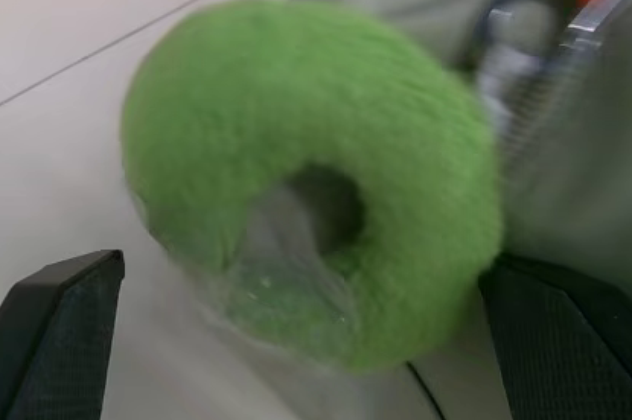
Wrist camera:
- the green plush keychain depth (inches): 3.1
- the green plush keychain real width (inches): 2.3
